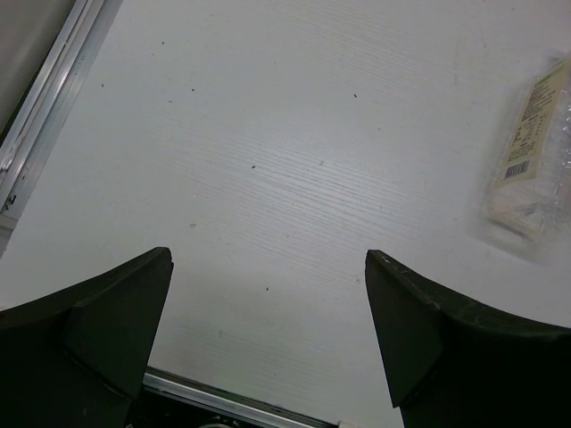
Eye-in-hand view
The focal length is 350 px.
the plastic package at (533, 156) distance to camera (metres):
0.321
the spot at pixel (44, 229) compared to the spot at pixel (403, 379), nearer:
spot at pixel (403, 379)
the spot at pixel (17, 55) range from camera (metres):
0.355
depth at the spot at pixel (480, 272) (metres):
0.352
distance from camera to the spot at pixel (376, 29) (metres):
0.384
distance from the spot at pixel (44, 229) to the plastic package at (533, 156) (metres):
0.460
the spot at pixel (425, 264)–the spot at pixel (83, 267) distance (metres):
0.328
